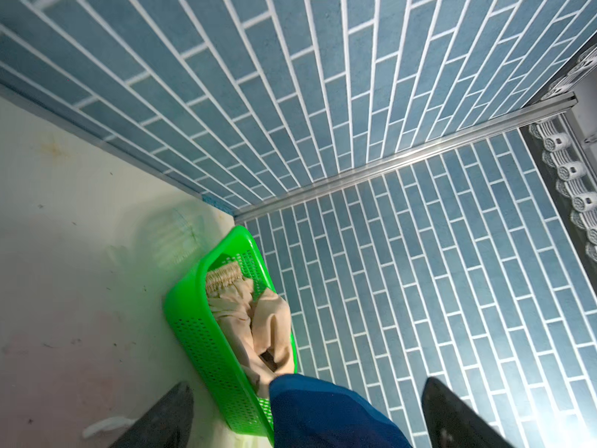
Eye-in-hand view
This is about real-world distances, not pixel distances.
A straight line from point x=318, y=148 to point x=323, y=275 would be 338 millimeters long.
A straight line from point x=167, y=245 to point x=433, y=284 would be 655 millimeters long.
A straight line from point x=491, y=41 to point x=339, y=333 would be 670 millimeters long.
The depth of point x=318, y=148 is 602 millimeters.
In this photo, of point x=433, y=284 and point x=491, y=41, the one closer to the camera is point x=491, y=41.
In this image, the depth of point x=339, y=333 is roughly 701 millimeters.
In camera coordinates, point x=40, y=321 has a depth of 252 millimeters.
Relative to the camera, point x=323, y=275 sits at a depth of 734 millimeters.
